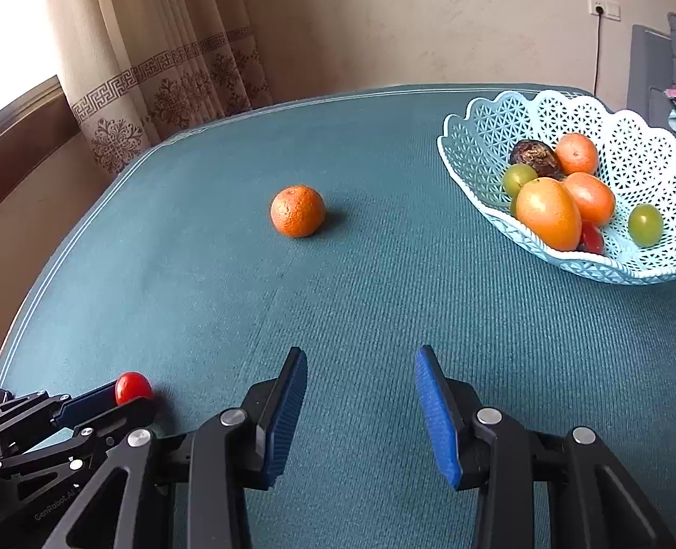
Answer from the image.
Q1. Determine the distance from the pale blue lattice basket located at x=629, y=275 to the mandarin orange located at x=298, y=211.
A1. 0.200 m

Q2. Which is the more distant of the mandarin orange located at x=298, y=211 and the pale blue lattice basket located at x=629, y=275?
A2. the mandarin orange

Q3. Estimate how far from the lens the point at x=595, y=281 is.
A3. 0.153 m

